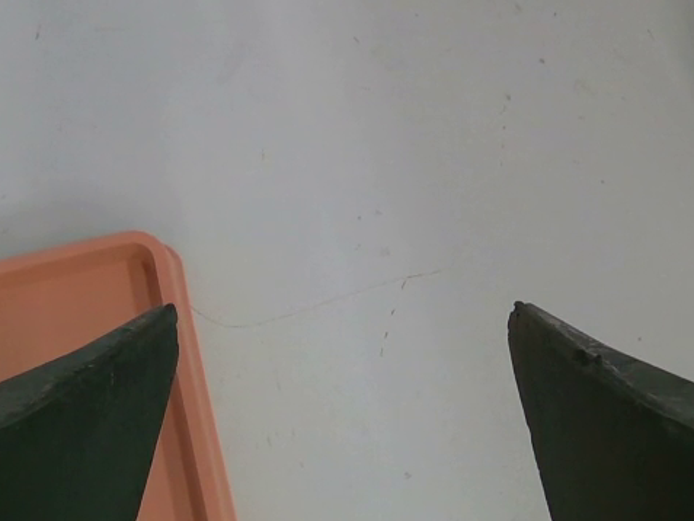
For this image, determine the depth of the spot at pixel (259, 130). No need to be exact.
Roughly 38 centimetres.
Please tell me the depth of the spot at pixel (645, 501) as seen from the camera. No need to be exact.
Roughly 8 centimetres.
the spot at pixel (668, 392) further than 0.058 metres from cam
Yes.
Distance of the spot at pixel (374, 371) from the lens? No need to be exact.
Roughly 35 centimetres.
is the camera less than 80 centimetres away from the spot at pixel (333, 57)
Yes.
